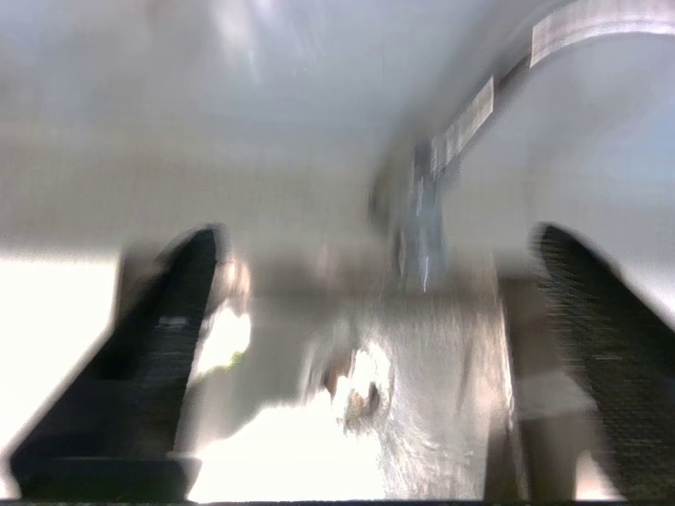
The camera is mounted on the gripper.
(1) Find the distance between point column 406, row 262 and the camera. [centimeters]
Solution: around 48.7 cm
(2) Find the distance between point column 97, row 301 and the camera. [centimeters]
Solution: around 38.4 cm
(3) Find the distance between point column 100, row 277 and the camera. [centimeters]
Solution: around 39.0 cm
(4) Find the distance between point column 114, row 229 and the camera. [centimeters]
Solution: around 40.6 cm
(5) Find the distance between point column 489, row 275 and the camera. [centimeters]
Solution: around 52.5 cm
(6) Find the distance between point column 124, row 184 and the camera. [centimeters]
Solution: around 41.9 cm
